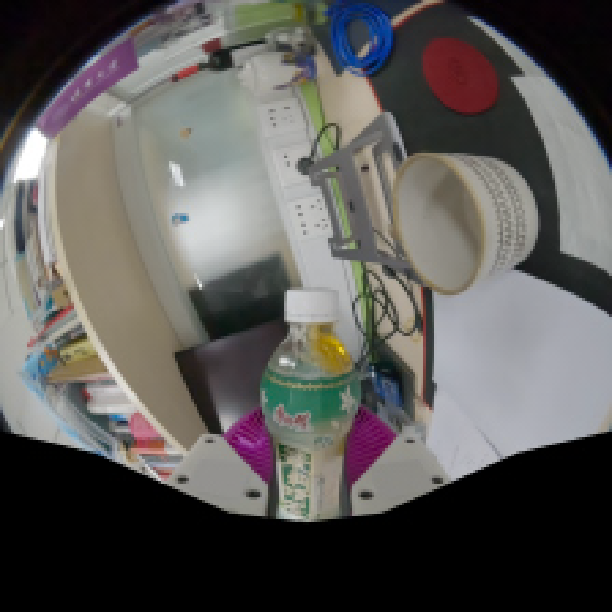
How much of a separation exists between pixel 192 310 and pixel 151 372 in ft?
0.645

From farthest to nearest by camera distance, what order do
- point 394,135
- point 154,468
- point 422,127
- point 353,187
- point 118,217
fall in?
1. point 154,468
2. point 118,217
3. point 353,187
4. point 394,135
5. point 422,127

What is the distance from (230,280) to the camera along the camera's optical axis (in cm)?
51.4

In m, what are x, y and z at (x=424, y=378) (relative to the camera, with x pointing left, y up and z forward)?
(-0.208, -0.129, 0.371)

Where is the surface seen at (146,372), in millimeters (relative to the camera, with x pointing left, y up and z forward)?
(285, -120, 341)

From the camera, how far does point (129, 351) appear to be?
31.3cm

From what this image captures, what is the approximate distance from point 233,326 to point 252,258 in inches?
6.77

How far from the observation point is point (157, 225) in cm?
42.0

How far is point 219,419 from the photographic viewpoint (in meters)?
0.480

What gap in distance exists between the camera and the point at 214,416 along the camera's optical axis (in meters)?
0.478

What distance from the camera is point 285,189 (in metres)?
0.423

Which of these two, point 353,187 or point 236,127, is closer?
point 353,187

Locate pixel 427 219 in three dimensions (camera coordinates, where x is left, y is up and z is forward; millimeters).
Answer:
(-89, 63, 153)

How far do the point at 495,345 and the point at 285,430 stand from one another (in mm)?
213

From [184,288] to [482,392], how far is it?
57.9cm

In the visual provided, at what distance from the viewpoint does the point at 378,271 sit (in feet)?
1.476

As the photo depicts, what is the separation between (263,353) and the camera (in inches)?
18.95

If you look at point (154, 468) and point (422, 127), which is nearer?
point (422, 127)

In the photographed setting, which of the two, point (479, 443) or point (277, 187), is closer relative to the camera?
point (479, 443)

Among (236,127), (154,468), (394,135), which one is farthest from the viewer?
(154,468)

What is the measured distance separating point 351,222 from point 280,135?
227 mm

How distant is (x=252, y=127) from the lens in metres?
0.390

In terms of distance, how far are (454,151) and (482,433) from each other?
32.7 centimetres
